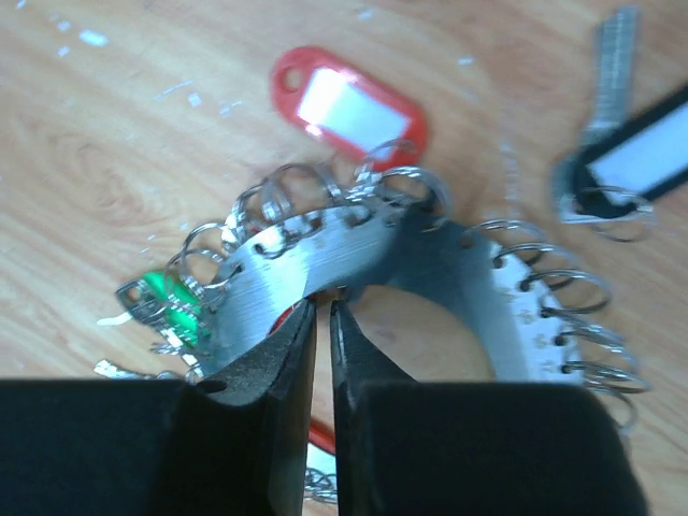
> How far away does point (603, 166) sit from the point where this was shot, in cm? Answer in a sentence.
Point (603, 166) lies at roughly 10.8 centimeters from the camera.
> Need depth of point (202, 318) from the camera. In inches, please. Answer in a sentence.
In this image, the depth of point (202, 318) is roughly 6.4 inches.
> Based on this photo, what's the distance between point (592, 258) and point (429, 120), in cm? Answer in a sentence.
Measured in 3D, the distance from point (592, 258) to point (429, 120) is 6.3 centimeters.
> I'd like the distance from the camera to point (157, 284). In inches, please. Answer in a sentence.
Seen from the camera, point (157, 284) lies at a depth of 6.6 inches.
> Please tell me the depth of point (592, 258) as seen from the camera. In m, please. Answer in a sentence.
The z-distance from the camera to point (592, 258) is 0.123 meters.
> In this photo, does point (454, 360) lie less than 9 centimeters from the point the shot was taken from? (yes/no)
no
